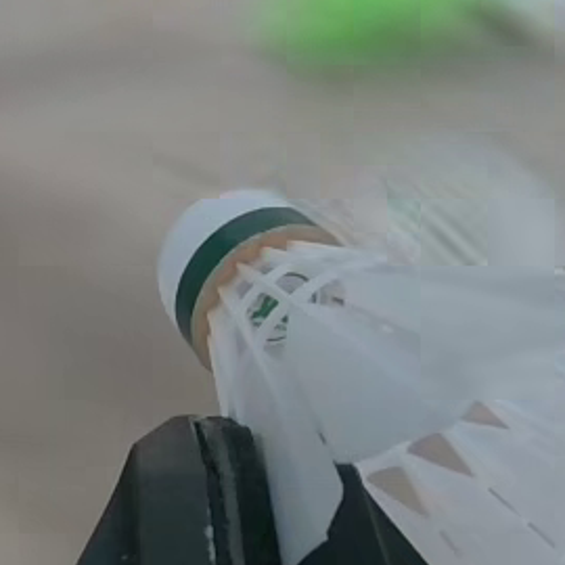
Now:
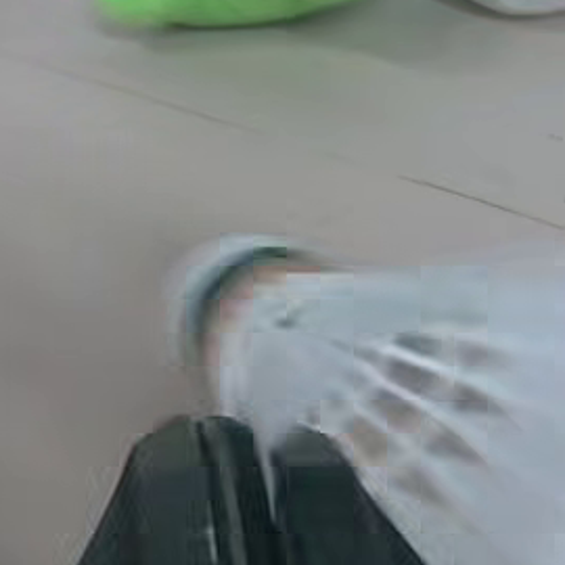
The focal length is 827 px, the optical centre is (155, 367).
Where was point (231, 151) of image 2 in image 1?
[336, 121]
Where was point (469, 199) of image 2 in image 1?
[486, 141]
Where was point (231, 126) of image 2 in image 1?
[337, 107]
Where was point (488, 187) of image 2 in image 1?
[500, 133]
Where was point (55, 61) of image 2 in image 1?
[221, 75]
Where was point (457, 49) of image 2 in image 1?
[494, 52]
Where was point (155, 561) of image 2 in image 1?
on the gripper
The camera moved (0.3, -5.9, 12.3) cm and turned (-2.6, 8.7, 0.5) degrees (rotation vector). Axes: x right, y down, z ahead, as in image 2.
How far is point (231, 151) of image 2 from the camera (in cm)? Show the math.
Match in image 1: (336, 121)
Lens distortion: small
With the camera's turn undone = (336, 121) rotated by (2.6, -8.7, -0.5) degrees = (207, 84)
Parallax in y = 84 - 151 = -67 px
Pixels from centre = 84 - 367 = -283 px
Depth = (focal length * move down - pixels from centre * move ahead) / parallax = (827 * (-5.9) - (-283) * 12.3) / (-67) = (-4879.3 - (-3480.9)) / (-67) = -1398.4 / (-67) = 20.9 cm
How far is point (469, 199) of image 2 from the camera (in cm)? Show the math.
Match in image 1: (486, 141)
Lens distortion: small
With the camera's turn undone = (486, 141) rotated by (2.6, -8.7, -0.5) degrees = (349, 110)
Parallax in x = 349 - 469 = -120 px
Pixels from centre = 349 - 155 = 194 px
Depth = (focal length * move right - pixels from centre * move ahead) / parallax = (827 * 0.3 - 194 * 12.3) / (-120) = (248.1 - 2386.2) / (-120) = -2138.1 / (-120) = 17.8 cm
